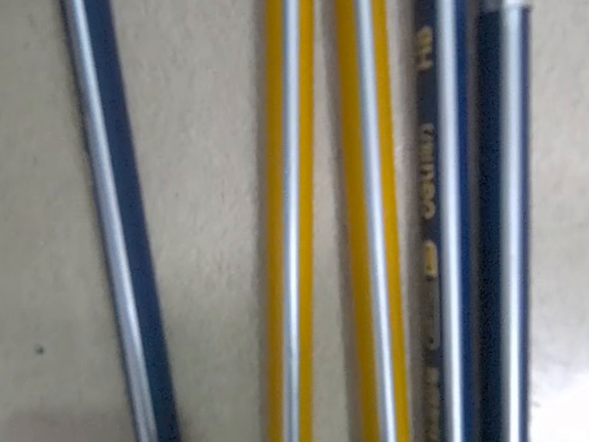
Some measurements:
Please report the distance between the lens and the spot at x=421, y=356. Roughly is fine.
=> 3 inches
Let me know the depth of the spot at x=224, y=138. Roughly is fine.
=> 3 inches
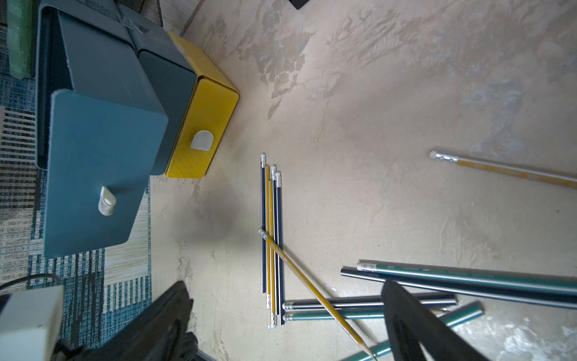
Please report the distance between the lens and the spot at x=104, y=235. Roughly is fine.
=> 9 inches
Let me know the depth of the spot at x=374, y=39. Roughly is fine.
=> 8 inches
